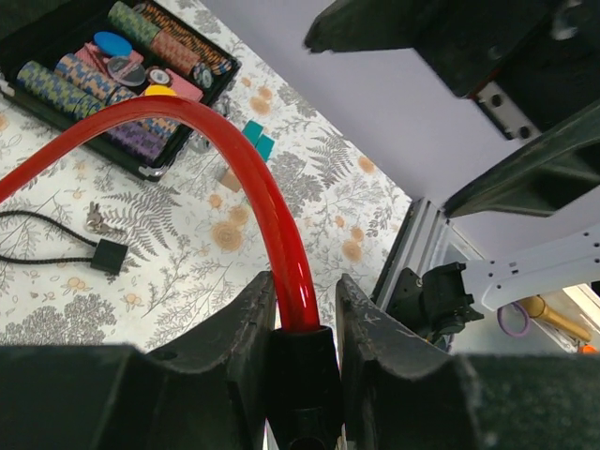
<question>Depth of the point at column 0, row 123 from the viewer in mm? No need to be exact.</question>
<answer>473 millimeters</answer>
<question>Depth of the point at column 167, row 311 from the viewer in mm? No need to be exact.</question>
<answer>470 millimeters</answer>
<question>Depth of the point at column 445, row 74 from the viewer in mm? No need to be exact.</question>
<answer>194 millimeters</answer>
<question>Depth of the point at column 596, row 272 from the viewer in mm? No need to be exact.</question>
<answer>430 millimeters</answer>
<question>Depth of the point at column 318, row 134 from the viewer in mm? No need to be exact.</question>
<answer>776 millimeters</answer>
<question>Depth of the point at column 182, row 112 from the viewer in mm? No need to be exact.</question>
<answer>178 millimeters</answer>
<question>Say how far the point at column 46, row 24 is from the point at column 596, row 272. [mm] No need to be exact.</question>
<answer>727 millimeters</answer>
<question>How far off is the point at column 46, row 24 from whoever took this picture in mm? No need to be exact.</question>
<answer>522 millimeters</answer>
